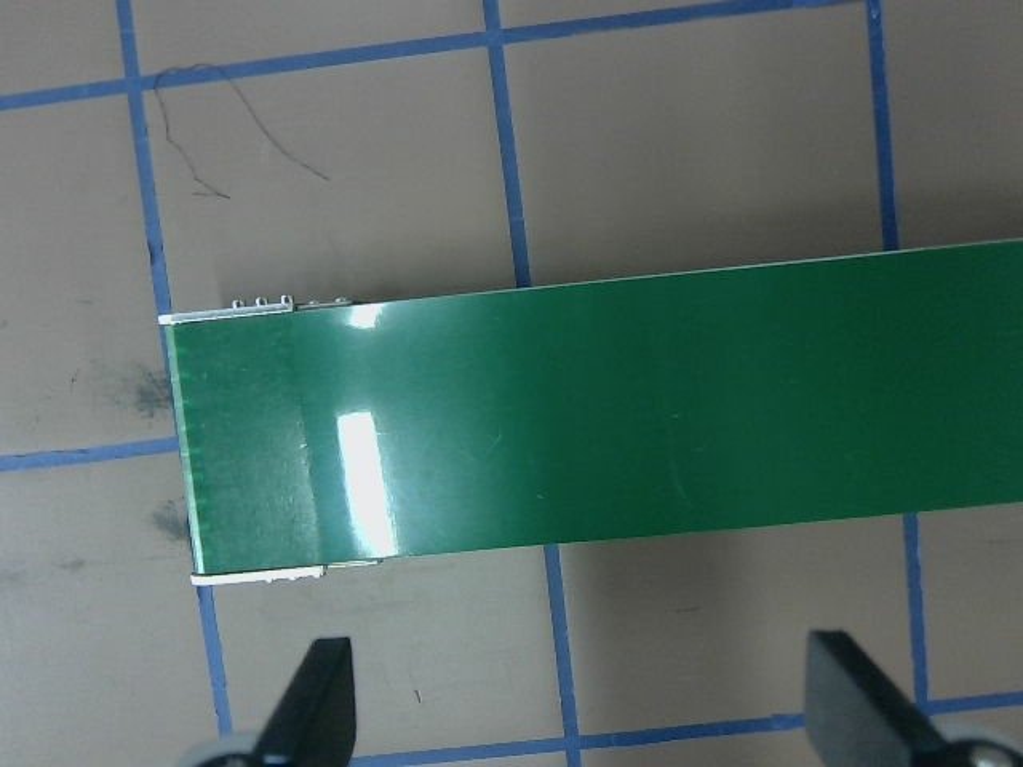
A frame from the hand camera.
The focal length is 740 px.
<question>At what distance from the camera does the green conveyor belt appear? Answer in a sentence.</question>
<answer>The green conveyor belt sits 428 mm from the camera.</answer>
